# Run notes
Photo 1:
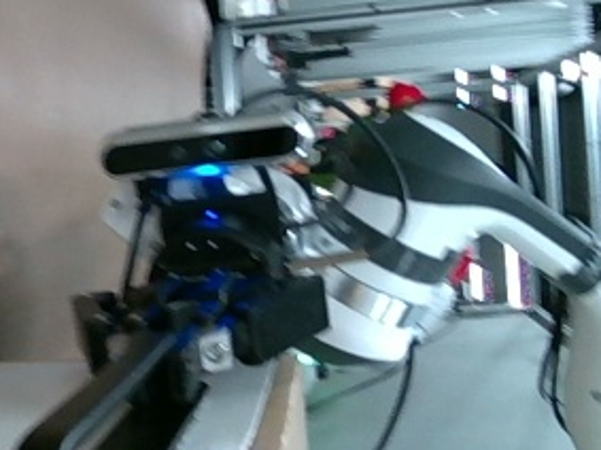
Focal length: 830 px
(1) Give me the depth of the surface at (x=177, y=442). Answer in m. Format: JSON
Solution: {"result_m": 0.295}
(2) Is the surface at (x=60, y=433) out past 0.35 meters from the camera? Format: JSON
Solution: {"result": false}
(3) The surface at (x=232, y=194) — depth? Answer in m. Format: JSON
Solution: {"result_m": 0.470}
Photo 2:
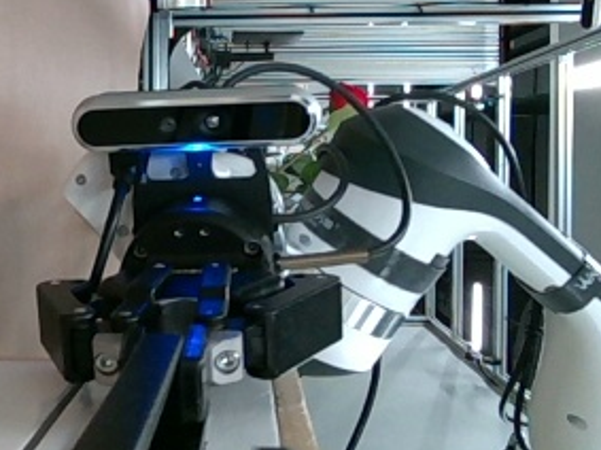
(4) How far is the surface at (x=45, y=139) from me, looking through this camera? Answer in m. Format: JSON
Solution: {"result_m": 0.739}
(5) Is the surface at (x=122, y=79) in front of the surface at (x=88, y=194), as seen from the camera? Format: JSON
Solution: {"result": false}
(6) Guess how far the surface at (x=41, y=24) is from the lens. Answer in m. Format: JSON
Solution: {"result_m": 0.714}
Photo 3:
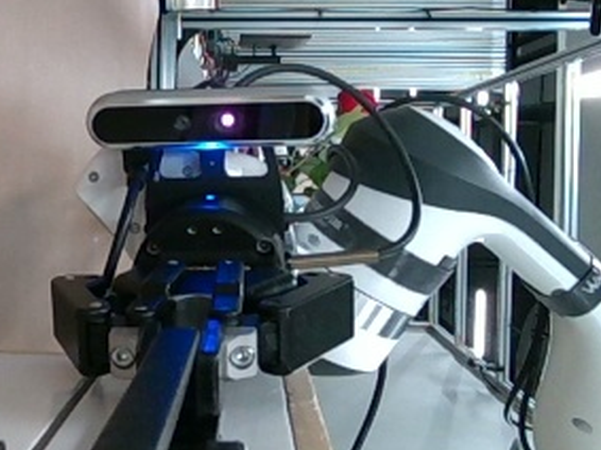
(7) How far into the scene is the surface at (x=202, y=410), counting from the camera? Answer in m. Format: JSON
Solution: {"result_m": 0.246}
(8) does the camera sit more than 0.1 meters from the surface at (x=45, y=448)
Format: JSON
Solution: {"result": true}
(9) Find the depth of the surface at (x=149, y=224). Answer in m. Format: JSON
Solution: {"result_m": 0.403}
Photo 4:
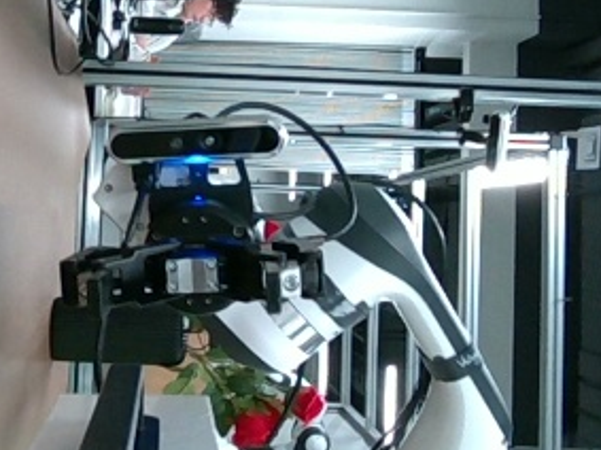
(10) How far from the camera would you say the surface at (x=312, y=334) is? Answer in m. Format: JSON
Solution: {"result_m": 0.582}
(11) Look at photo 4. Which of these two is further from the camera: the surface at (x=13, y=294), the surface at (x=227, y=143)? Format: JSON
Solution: {"result": "surface at (x=13, y=294)"}
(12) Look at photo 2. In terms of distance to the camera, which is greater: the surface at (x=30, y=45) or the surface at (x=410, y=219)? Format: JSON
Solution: {"result": "surface at (x=30, y=45)"}
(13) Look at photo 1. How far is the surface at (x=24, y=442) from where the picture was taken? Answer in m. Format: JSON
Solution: {"result_m": 0.196}
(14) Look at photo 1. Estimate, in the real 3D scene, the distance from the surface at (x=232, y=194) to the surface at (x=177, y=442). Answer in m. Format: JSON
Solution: {"result_m": 0.199}
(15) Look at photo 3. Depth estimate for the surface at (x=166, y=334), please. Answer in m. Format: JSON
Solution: {"result_m": 0.231}
